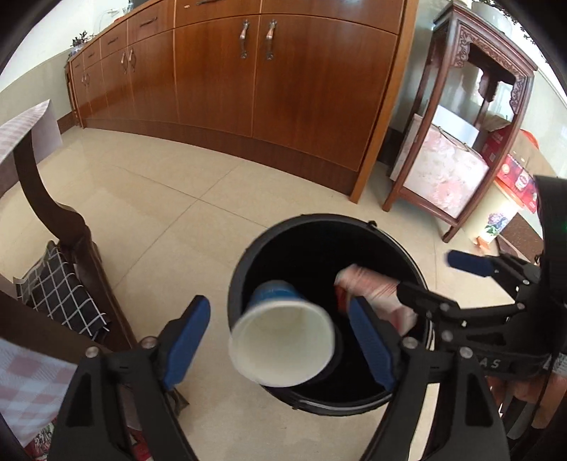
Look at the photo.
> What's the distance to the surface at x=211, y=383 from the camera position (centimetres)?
33.4 centimetres
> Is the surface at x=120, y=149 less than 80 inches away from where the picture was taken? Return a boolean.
true
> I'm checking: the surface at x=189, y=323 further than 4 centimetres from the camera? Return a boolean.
true
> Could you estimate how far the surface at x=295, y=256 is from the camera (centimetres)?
32.2 centimetres
